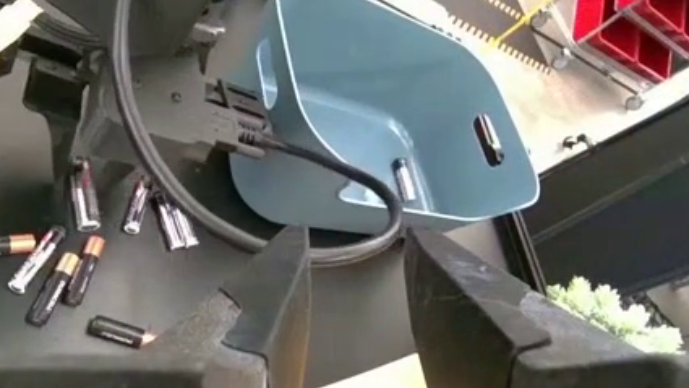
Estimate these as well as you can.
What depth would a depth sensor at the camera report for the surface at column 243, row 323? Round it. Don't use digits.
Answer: seven centimetres
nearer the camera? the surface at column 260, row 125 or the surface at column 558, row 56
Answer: the surface at column 260, row 125
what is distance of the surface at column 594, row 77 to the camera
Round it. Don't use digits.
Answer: four hundred forty-six centimetres
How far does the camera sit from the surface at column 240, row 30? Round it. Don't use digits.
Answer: fifty-two centimetres
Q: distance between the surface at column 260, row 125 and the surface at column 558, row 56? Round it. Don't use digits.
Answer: four hundred thirty-one centimetres
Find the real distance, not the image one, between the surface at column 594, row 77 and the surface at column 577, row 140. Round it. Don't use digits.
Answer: one hundred thirty-two centimetres
